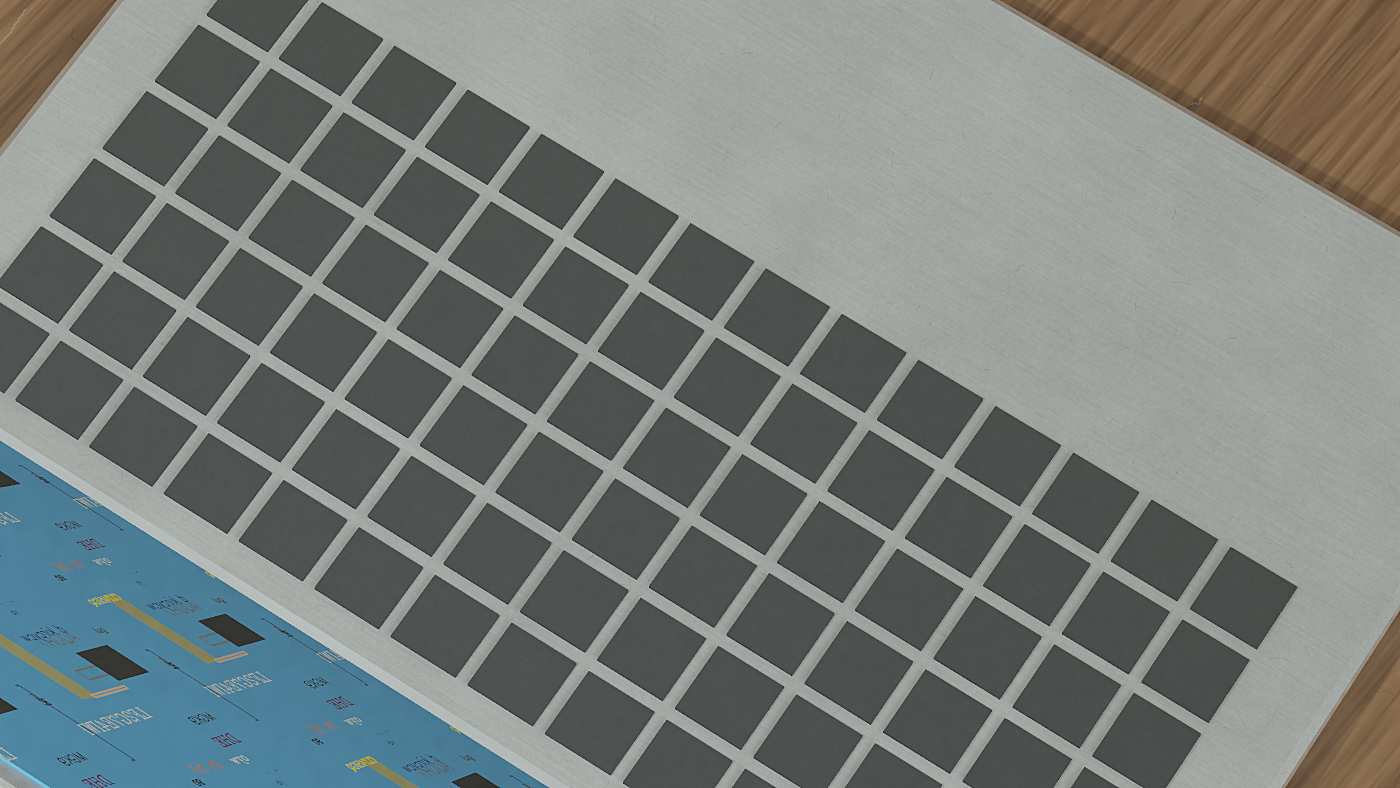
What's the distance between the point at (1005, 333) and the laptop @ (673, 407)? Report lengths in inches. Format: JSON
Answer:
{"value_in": 2.8}
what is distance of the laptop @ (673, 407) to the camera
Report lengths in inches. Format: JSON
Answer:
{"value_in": 41.8}
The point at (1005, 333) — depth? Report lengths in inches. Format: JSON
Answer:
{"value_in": 42.0}
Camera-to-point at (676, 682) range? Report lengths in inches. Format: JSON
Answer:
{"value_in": 40.9}
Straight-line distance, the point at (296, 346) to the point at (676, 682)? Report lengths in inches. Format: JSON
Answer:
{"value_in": 4.3}
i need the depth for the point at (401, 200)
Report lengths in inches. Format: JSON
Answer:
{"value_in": 42.5}
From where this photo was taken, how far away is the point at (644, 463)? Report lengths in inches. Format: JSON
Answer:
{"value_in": 41.6}
